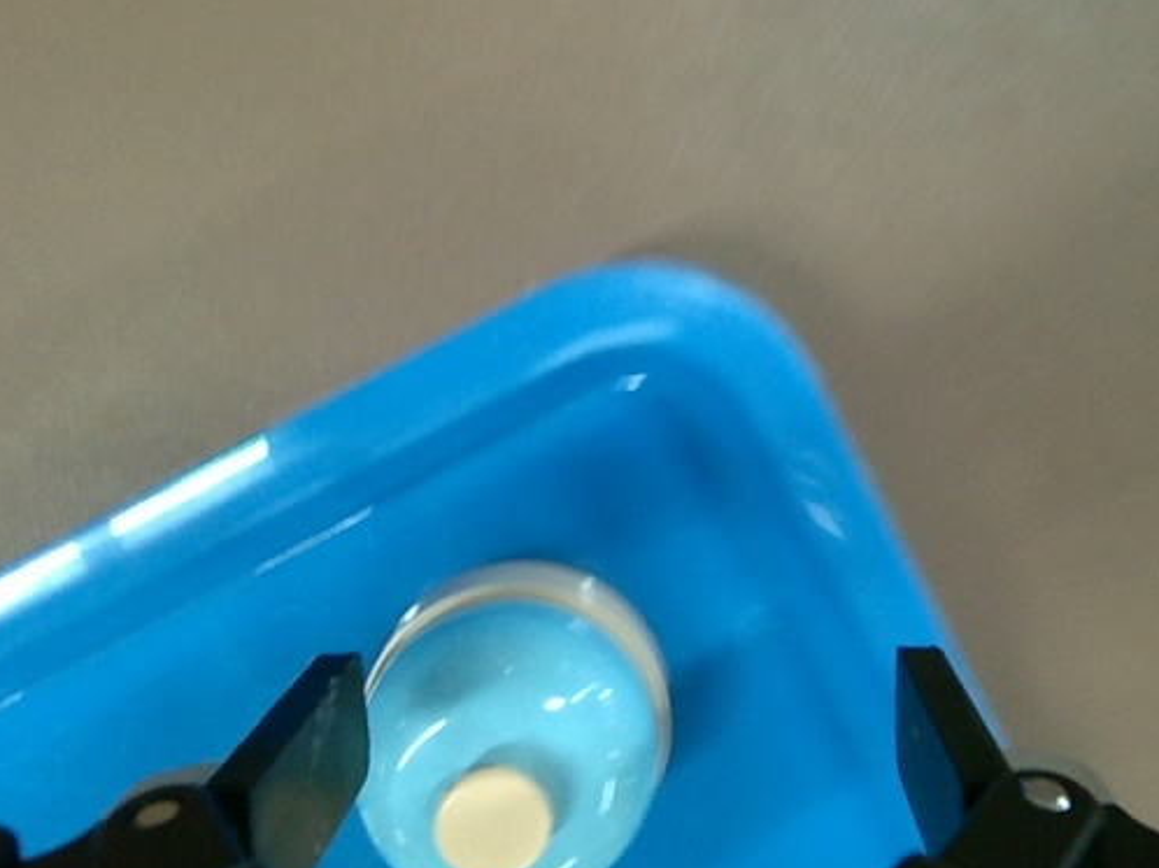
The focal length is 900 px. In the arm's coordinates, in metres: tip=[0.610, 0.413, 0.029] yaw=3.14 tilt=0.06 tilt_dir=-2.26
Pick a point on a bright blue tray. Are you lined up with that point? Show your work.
Bright blue tray: pixel (731, 392)
Spot straight below the gripper: (631, 629)
Gap right in the picture ≈ 0.020 m
Gap up in the picture ≈ 0.049 m
Picture right, in the arm's axes = (cos(yaw), sin(yaw)) = (cos(3.14), sin(3.14)) = (-1.000, 0.002)
Picture up, in the arm's axes = (-sin(yaw), cos(yaw)) = (-0.002, -1.000)
Move = gap right × picture right + gap up × picture up = 0.020 × (-1.000, 0.002) + 0.049 × (-0.002, -1.000) = (-0.020, -0.049) m
Goal = tip + move = (0.610, 0.413) + (-0.020, -0.049) = (0.590, 0.364) m
Distance to move = √((-0.020)² + (-0.049)²) = 0.053 m
Lined up (within 0.02 m)? 0.053 ≥ 0.02, so no
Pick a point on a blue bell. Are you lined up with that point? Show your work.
Blue bell: pixel (510, 741)
Spot straight below the gripper: (631, 629)
Gap right in the picture ≈ -0.021 m
Gap up in the picture ≈ -0.012 m
Picture right, in the arm's axes = (cos(yaw), sin(yaw)) = (cos(3.14), sin(3.14)) = (-1.000, 0.002)
Picture up, in the arm's axes = (-sin(yaw), cos(yaw)) = (-0.002, -1.000)
Move = gap right × picture right + gap up × picture up = -0.021 × (-1.000, 0.002) + (-0.012) × (-0.002, -1.000) = (0.021, 0.012) m
Goal = tip + move = (0.610, 0.413) + (0.021, 0.012) = (0.631, 0.425) m
Distance to move = √(0.021² + 0.012²) = 0.024 m
Lined up (within 0.02 m)? 0.024 ≥ 0.02, so no
